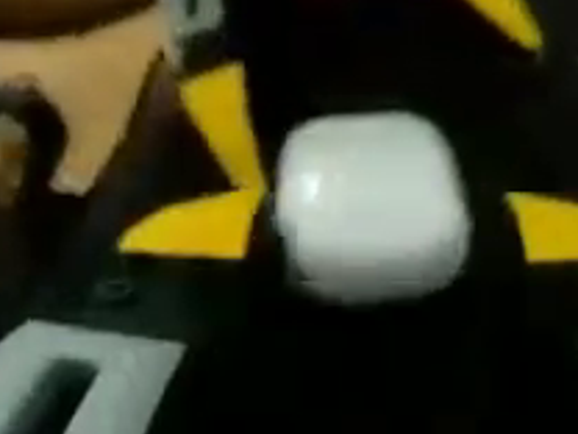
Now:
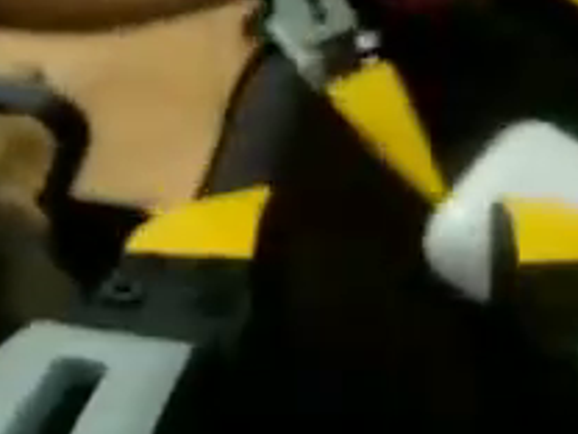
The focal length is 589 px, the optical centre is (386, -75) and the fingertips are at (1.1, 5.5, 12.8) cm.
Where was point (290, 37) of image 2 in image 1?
[167, 33]
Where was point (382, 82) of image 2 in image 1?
[230, 77]
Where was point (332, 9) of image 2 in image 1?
[205, 3]
